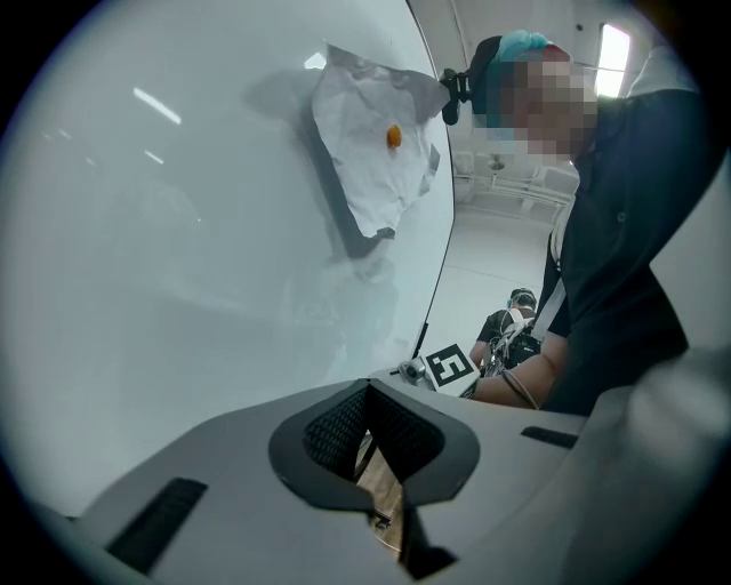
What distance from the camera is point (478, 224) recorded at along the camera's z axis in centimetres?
217.9

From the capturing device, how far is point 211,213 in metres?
0.068

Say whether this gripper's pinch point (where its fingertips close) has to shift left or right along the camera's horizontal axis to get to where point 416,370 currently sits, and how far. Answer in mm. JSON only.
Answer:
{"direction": "right", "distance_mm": 64}

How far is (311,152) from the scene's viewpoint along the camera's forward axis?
10.4cm

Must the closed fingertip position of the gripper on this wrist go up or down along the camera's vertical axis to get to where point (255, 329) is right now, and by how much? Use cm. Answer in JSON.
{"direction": "up", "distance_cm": 2.5}

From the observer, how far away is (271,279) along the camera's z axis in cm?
11.1

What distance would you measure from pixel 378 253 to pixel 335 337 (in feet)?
0.405

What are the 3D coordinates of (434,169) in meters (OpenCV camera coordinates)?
(0.142, -0.247, 0.296)

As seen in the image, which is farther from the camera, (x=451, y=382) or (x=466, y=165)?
(x=466, y=165)

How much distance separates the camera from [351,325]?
0.219 meters

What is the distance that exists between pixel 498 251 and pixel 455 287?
799 mm

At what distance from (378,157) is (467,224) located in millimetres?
2707

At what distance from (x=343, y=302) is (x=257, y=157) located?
0.499 ft

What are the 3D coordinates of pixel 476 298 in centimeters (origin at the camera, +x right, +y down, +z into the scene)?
(140.6, 10.8, 194.4)

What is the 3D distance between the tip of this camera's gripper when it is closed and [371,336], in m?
0.176

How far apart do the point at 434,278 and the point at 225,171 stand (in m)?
0.729

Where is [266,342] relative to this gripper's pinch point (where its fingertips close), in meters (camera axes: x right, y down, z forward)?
(-0.083, -0.013, 0.009)

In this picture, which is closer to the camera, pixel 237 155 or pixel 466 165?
pixel 237 155

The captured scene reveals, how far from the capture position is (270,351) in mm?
123

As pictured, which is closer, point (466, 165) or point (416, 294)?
point (416, 294)

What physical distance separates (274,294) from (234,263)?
0.037 m

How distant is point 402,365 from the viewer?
0.257 meters

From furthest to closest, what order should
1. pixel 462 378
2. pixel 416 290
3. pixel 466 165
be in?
pixel 466 165 > pixel 416 290 > pixel 462 378

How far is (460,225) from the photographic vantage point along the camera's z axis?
229.5cm

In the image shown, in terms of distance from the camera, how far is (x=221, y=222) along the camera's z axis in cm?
7.4

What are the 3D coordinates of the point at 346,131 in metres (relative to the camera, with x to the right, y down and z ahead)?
(-0.016, -0.139, 0.119)

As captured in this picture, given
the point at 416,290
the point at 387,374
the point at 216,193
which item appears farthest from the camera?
the point at 416,290
